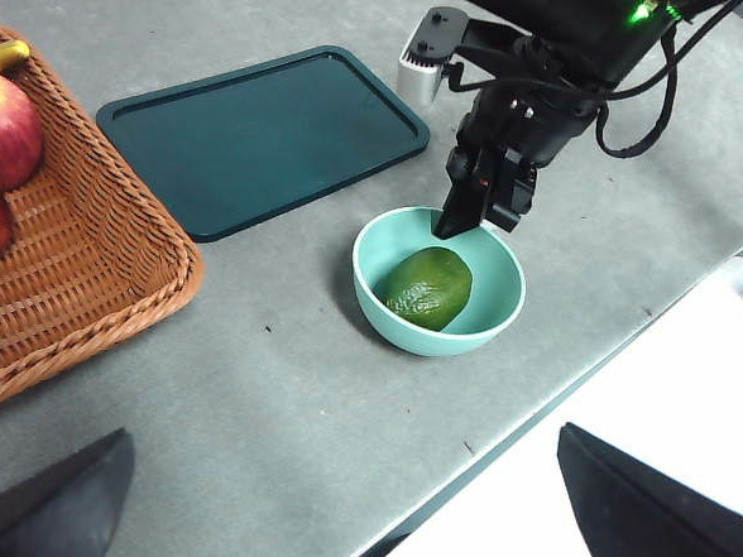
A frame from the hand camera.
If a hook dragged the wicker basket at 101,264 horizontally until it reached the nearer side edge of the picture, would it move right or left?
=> left
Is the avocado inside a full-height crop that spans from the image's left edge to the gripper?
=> no
